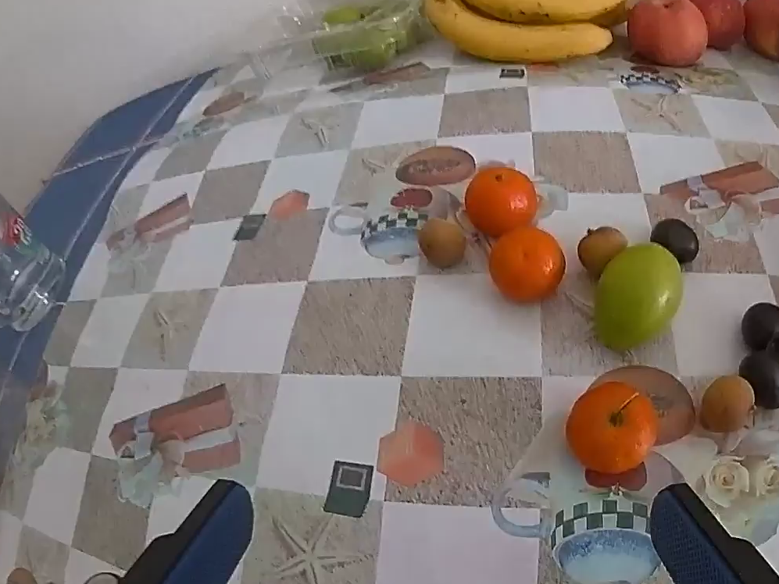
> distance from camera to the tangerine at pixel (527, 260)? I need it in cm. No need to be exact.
22 cm
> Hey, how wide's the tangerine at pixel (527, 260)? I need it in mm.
36 mm
